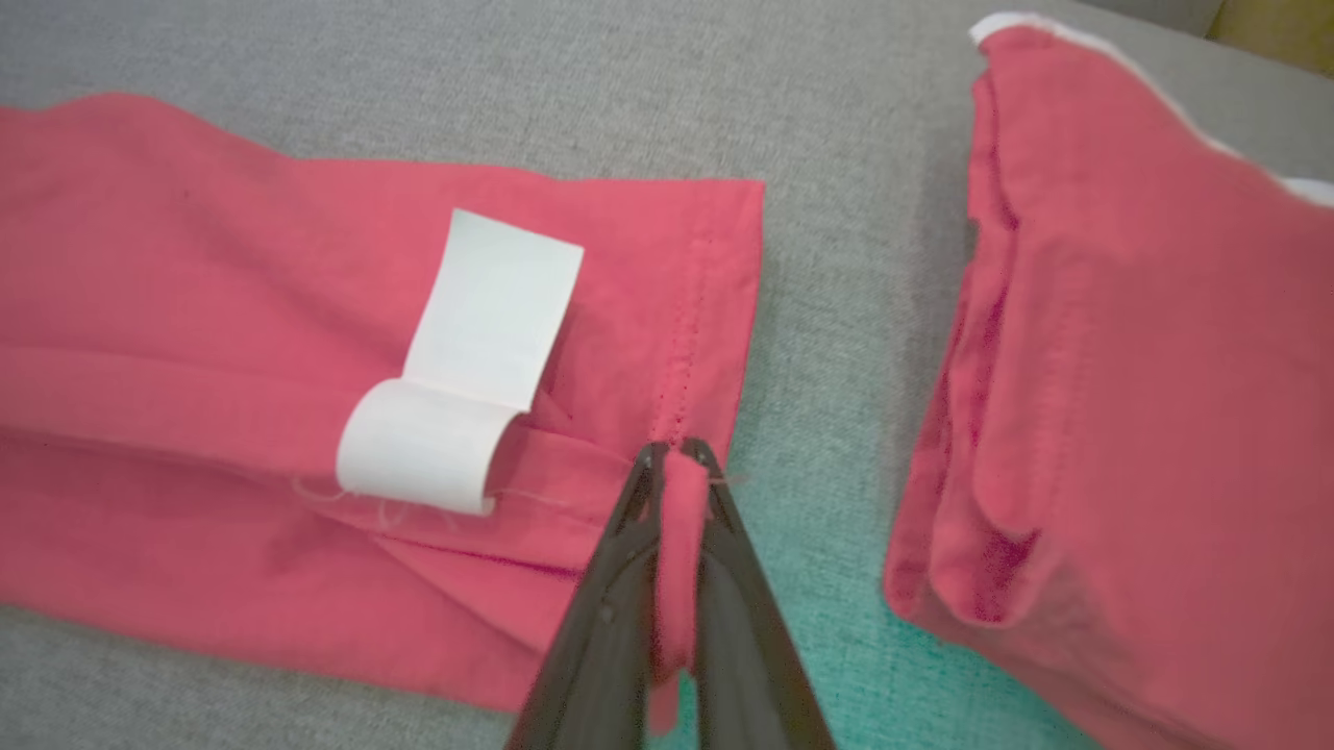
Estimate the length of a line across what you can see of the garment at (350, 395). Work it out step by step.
True size ~ 12.3 cm
Edge pixels: (312, 671), (384, 162)
Size in the image = sqrt((384 - 312)**2 + (671 - 162)**2) = 514 px
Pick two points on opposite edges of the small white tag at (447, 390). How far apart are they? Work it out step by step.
True size ~ 5.6 cm
Edge pixels: (405, 500), (512, 226)
Size in the image = sqrt((512 - 405)**2 + (500 - 226)**2) = 294 px
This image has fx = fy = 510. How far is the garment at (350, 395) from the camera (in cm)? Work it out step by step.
Distance from the camera = focal length * true size / size in the image = 510 * 12.3 / 514 = 12.2 cm
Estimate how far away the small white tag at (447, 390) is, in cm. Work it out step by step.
Distance from the camera = focal length * true size / size in the image = 510 * 5.6 / 294 = 9.7 cm
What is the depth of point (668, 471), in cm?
8.5
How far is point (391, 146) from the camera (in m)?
0.14
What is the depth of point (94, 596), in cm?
10.6
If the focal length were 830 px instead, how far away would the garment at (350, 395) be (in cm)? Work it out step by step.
Distance from the camera = focal length * true size / size in the image = 830 * 12.3 / 514 = 19.9 cm
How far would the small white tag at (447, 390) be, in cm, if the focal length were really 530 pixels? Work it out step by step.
Distance from the camera = focal length * true size / size in the image = 530 * 5.6 / 294 = 10.1 cm
